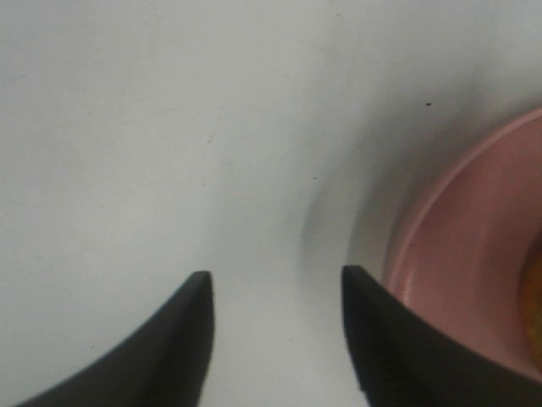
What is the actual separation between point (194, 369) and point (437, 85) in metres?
0.17

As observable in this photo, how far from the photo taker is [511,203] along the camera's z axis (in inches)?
8.06

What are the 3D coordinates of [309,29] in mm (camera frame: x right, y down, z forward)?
(17, -71, 191)

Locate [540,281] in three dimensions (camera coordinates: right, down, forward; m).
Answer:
(0.131, 0.045, 0.207)

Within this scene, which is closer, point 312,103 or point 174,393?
point 174,393

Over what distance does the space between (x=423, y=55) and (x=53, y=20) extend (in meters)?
0.17

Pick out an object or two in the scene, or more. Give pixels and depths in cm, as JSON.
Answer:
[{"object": "pink plate", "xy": [457, 254], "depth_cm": 20.6}, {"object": "burger", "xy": [537, 297], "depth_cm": 20.7}]

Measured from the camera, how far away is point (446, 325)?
0.21 meters

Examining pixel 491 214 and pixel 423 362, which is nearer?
pixel 423 362

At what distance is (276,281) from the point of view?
204 mm

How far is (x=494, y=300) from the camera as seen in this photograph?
0.21 meters

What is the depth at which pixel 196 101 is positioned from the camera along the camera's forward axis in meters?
0.19

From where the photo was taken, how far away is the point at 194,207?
198mm

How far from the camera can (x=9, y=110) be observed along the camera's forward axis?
7.43 inches

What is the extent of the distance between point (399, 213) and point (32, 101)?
17.5cm

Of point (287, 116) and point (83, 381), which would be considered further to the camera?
point (287, 116)

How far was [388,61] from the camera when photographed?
0.20m

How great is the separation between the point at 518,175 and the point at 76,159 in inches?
8.09
